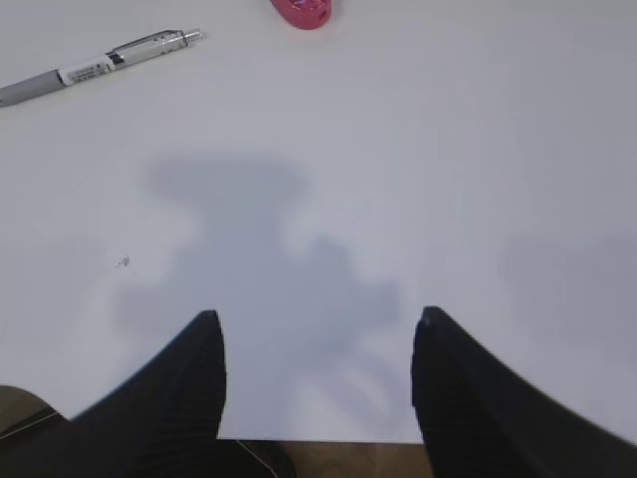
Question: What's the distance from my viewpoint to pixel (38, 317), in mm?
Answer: ~289 mm

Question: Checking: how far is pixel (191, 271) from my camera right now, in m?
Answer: ~0.297 m

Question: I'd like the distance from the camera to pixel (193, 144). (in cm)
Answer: ~31.7 cm

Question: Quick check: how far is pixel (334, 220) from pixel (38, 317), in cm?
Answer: ~18.4 cm

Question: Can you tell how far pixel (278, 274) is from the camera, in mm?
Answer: ~297 mm

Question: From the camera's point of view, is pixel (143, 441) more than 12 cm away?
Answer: No

